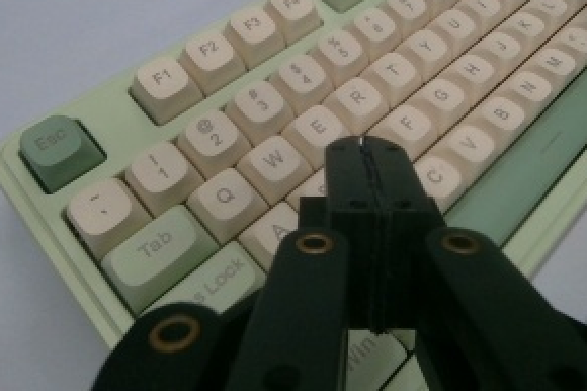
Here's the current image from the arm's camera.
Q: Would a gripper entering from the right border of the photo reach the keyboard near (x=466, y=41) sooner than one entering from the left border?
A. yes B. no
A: A
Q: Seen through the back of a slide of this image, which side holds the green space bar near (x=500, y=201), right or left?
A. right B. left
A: B
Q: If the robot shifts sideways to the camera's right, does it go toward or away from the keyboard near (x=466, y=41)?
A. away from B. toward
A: B
